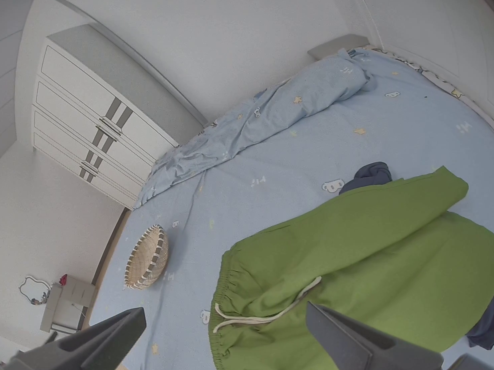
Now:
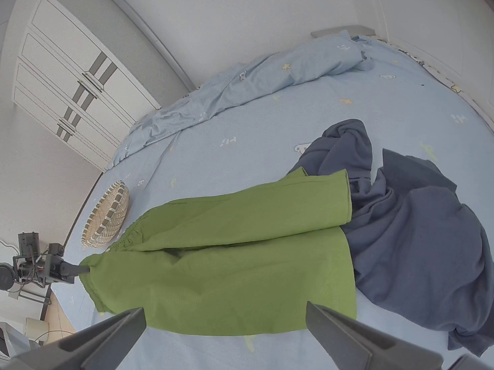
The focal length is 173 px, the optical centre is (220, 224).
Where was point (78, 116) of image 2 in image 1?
[99, 158]
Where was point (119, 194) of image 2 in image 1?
[161, 239]
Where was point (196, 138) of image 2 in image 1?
[225, 179]
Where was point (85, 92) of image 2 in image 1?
[104, 135]
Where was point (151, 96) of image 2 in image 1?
[168, 134]
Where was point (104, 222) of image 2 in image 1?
[150, 267]
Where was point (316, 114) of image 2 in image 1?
[335, 149]
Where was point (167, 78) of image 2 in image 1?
[180, 115]
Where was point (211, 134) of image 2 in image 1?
[238, 174]
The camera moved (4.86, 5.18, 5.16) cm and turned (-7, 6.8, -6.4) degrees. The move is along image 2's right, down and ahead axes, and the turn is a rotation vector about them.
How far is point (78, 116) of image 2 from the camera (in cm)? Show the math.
Same point in image 1: (99, 158)
Lens distortion: too large to triangulate
Estimated depth ≈ 125.8 cm
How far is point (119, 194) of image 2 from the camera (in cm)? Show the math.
Same point in image 1: (161, 239)
Lens distortion: too large to triangulate
Estimated depth ≈ 49.5 cm
